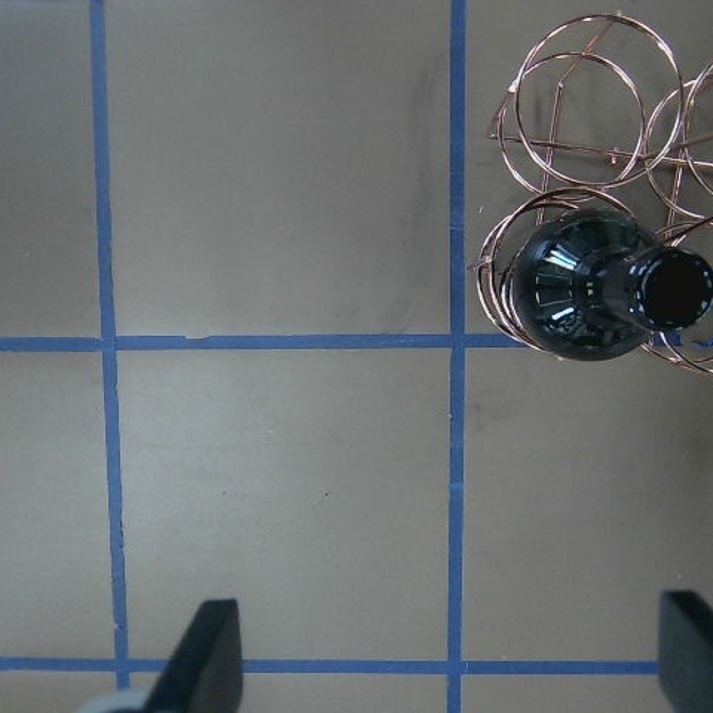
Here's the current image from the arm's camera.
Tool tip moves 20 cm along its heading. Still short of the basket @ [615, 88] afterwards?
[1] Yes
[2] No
[1] Yes

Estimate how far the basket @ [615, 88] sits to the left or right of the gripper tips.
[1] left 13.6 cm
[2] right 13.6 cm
[2] right 13.6 cm

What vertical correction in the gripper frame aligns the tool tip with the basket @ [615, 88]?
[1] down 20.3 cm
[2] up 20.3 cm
[2] up 20.3 cm

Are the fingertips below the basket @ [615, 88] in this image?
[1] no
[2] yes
[2] yes

